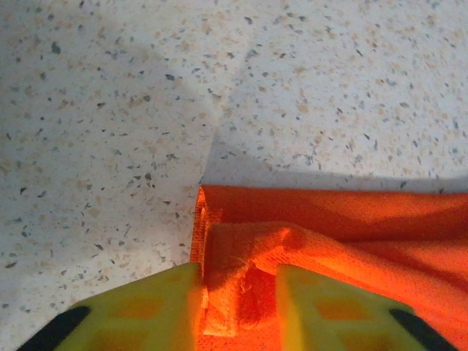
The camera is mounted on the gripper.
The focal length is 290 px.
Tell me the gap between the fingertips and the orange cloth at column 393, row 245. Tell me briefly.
Distance from the fingertips to the orange cloth: 7.2 cm.
